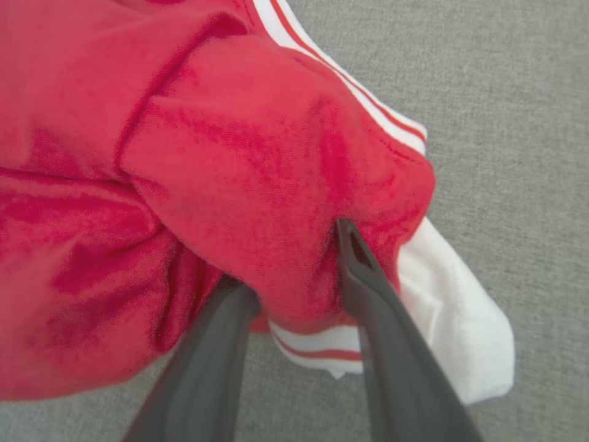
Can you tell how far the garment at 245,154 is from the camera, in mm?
81 mm.
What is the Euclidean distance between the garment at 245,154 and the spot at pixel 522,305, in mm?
It comes to 105 mm.
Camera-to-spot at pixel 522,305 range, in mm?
About 101 mm from the camera.
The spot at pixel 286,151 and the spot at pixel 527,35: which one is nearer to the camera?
Closer: the spot at pixel 286,151
